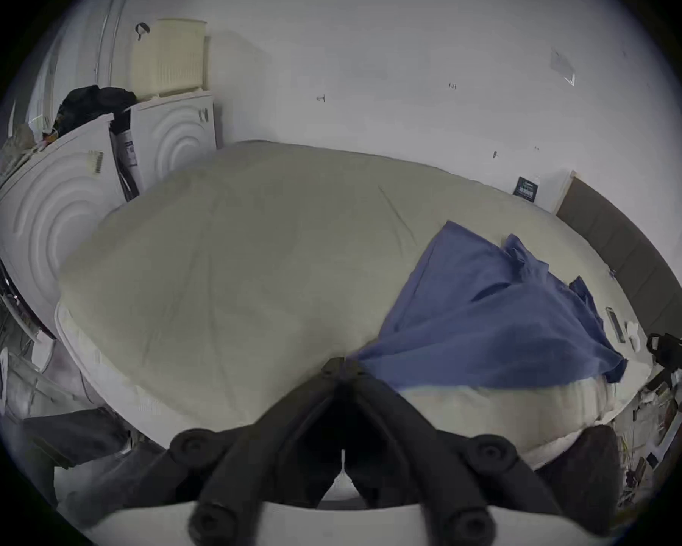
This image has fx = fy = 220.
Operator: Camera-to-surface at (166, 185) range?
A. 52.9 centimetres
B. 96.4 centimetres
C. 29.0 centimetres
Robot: A. 52.9 centimetres
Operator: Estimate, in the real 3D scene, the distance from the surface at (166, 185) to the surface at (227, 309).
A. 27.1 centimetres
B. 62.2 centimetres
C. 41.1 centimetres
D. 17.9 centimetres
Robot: B. 62.2 centimetres
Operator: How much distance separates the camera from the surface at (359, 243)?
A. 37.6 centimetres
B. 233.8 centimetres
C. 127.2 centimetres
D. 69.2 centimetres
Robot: A. 37.6 centimetres
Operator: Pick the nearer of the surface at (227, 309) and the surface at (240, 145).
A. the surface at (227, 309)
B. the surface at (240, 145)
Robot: A. the surface at (227, 309)
